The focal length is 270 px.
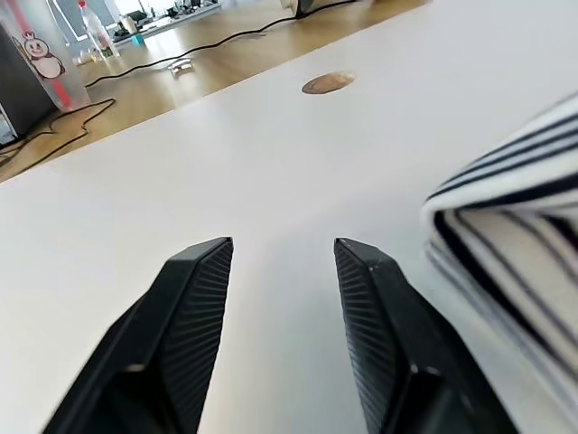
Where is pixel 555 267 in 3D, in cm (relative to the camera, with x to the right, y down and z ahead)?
(7.3, 1.0, 7.5)

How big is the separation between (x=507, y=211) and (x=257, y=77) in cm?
32.6

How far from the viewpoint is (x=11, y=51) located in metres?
0.390

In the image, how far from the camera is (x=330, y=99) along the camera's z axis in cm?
23.4

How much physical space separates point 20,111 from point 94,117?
4.70 inches

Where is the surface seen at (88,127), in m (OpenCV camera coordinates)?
(-0.272, -0.141, 0.369)

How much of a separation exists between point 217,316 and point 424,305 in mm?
54

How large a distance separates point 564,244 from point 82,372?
0.121 meters

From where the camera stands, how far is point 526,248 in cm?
8.0

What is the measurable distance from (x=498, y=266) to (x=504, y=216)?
15 mm

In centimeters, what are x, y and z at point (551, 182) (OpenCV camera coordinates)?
(7.6, -1.4, 7.9)

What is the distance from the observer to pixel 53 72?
0.415m

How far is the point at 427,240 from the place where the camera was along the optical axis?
97 millimetres

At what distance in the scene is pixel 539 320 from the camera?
7.5cm

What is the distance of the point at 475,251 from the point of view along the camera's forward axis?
0.087 meters

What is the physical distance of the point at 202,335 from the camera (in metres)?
0.069

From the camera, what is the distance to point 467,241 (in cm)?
8.9
